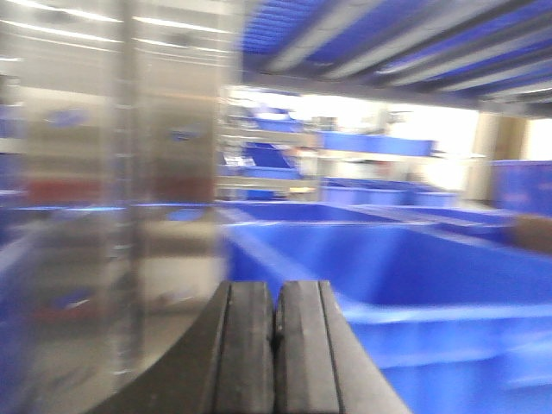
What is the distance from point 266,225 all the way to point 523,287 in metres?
0.34

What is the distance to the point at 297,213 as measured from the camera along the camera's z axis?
1.19 metres

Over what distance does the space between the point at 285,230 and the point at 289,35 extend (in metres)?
0.47

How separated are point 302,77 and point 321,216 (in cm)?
38.1

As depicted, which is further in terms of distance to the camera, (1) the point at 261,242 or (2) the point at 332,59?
(2) the point at 332,59

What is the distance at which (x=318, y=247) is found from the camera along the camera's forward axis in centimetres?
68.3

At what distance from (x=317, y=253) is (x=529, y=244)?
1.276 ft

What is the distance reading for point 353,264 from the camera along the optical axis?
69.9 centimetres

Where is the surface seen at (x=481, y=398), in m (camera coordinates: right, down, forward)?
(0.170, 0.165, 0.337)

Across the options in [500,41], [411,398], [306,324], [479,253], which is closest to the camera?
[306,324]

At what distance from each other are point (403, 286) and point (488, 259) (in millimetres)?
182

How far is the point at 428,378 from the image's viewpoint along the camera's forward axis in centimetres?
31.2

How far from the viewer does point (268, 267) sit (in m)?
0.37

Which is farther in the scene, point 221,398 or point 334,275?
point 334,275

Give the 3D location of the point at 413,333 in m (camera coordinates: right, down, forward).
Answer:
(0.097, 0.095, 0.281)

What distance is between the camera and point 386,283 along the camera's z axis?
0.72 meters

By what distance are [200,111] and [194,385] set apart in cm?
20.0

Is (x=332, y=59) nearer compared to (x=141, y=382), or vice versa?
(x=141, y=382)

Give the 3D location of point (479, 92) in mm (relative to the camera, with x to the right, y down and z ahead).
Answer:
(694, -310, 1390)

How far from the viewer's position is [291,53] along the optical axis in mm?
967

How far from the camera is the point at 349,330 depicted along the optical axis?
91mm

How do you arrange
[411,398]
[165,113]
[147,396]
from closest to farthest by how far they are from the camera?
[147,396]
[165,113]
[411,398]

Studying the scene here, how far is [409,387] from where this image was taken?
32.8 cm
